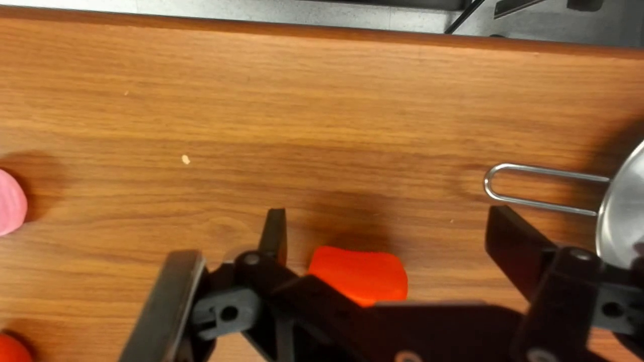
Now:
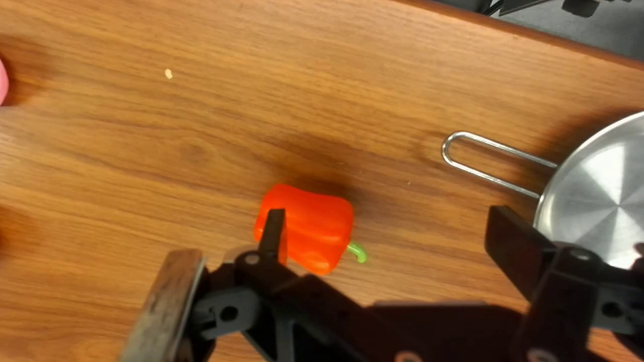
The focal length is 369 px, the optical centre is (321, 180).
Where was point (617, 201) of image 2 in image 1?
out of view
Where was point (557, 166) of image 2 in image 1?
[610, 179]
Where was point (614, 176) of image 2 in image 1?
out of view
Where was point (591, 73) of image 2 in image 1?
[623, 75]
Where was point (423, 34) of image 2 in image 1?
[439, 71]
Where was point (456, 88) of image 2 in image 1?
[483, 117]
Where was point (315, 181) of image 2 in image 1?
[354, 238]
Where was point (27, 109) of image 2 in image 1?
[49, 221]
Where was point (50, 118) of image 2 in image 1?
[73, 226]
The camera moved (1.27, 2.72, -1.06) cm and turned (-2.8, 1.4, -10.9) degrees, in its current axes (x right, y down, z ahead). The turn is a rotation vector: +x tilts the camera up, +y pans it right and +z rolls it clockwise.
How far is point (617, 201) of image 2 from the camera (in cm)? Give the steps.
Same point in image 1: out of view, so can't triangulate
Estimated depth ≈ 24.6 cm
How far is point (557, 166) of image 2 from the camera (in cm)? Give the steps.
Same point in image 1: (610, 179)
Lens distortion: small
Corrected for the turn = (610, 179) rotated by (2.8, -1.4, 10.9) degrees = (592, 214)
Parallax in y = 214 - 166 = 48 px
Pixels from centre = 214 - 180 = 34 px
Depth = (focal length · move down - pixels from centre · move ahead) / parallax = (369 · 2.72 - 34 · (-1.06)) / 48 = (1003.68 - (-36.04)) / 48 = 1039.72 / 48 = 21.7 cm
